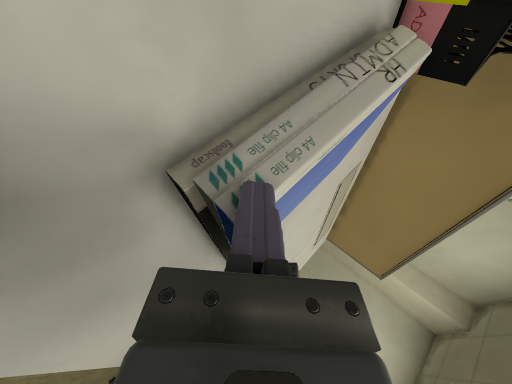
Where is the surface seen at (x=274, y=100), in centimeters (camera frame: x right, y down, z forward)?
(1.8, -8.8, 19.3)

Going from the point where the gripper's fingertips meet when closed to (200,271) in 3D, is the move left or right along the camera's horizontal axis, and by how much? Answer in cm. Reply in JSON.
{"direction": "left", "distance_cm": 1.9}

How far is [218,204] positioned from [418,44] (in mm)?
297

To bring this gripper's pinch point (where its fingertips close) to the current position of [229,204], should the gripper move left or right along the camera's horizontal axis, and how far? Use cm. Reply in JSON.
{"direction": "left", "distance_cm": 1.8}

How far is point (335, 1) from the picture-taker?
0.599ft

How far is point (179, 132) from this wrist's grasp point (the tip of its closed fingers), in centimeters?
7.1

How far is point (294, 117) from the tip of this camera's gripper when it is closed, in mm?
81

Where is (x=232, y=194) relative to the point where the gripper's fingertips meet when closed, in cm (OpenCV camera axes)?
(-1.6, 0.2, 0.4)

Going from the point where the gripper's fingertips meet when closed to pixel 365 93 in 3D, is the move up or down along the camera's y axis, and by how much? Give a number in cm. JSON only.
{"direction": "up", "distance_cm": 9.3}

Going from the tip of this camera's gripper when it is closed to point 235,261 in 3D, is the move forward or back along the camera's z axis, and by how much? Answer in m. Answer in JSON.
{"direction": "back", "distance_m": 0.052}

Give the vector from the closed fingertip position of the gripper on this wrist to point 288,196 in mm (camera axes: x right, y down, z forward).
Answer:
(32, 5, 71)

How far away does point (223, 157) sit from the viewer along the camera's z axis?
15.0 cm

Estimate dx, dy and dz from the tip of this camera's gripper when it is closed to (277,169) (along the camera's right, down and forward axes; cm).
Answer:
(1.5, -1.6, 1.6)

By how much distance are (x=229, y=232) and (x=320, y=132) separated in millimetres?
125

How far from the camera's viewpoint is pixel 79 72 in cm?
9.2

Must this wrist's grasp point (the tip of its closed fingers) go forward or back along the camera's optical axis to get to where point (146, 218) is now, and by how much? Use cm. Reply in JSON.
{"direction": "forward", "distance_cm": 3.4}

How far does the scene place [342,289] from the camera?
0.223 ft

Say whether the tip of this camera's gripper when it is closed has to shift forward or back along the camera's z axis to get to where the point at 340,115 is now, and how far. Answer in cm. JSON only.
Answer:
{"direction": "forward", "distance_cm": 4.4}

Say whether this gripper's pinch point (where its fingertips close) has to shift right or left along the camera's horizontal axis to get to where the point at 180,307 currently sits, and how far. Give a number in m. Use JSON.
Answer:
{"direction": "left", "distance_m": 0.022}
